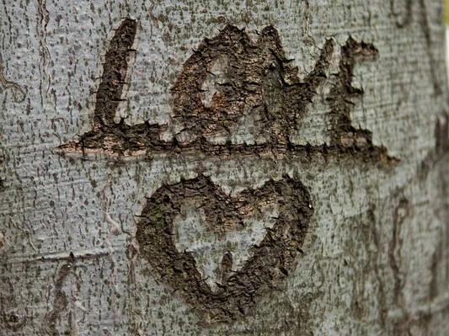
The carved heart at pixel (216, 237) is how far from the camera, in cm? approx. 50.5 cm
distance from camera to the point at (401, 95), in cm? approx. 57.0 cm
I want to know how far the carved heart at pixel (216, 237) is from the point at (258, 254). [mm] approx. 30 mm
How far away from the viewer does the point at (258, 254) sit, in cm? approx. 51.3 cm
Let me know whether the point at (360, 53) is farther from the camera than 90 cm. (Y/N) N
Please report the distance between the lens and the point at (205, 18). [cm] approx. 49.2 cm
